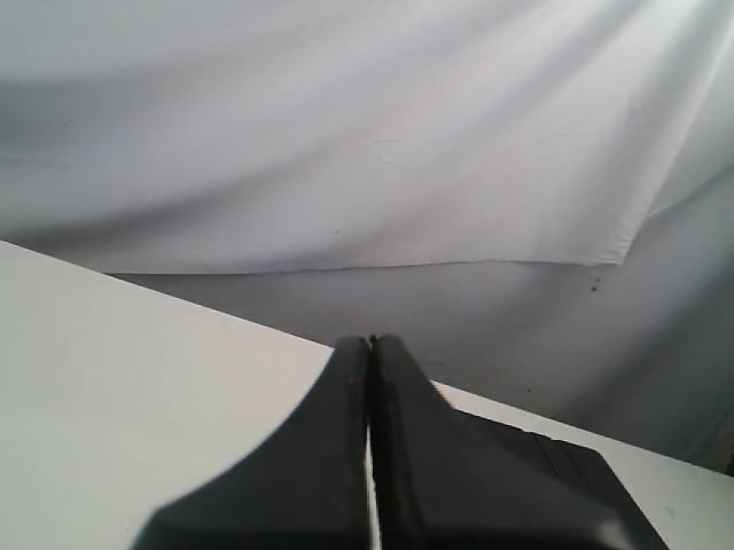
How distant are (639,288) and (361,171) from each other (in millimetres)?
609

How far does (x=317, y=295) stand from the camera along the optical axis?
1021 mm

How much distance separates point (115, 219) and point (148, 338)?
1.174 feet

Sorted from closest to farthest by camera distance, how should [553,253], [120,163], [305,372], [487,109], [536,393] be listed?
[305,372]
[120,163]
[487,109]
[553,253]
[536,393]

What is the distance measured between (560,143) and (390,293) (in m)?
0.395

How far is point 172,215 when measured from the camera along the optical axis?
2.959ft

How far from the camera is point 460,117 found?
3.006 ft

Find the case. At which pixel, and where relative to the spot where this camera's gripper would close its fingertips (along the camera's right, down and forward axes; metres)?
(574, 476), offset (0.219, 0.208, 0.484)

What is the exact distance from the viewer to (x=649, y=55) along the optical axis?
895 millimetres

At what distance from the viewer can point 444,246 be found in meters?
1.021

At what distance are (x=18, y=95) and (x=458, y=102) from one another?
63.7 centimetres

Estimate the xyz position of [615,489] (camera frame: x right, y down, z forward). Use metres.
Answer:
(0.270, 0.259, 0.616)

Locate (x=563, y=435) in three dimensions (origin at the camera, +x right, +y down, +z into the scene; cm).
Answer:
(28.1, 26.4, 80.7)

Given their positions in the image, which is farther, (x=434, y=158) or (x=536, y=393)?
(x=536, y=393)

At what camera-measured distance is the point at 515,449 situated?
0.602m

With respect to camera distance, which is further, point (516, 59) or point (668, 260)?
point (668, 260)

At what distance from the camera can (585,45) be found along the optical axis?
883mm

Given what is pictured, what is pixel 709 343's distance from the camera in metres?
1.188
